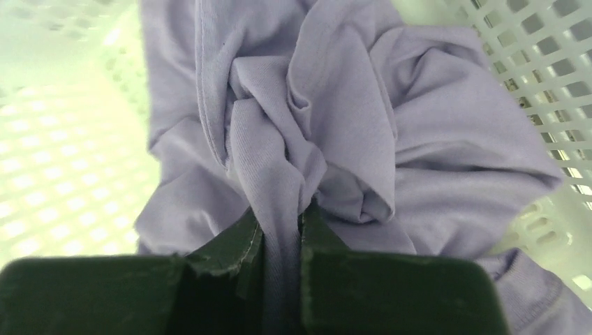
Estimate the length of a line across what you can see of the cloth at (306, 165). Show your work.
Physical size ≈ 20.8 cm
Edges: (161, 165), (557, 167)
Size in the image = √((557 - 161)² + (167 - 165)²) = 396 px
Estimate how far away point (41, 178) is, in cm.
24.1
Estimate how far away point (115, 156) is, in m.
0.224
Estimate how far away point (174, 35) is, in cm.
16.5
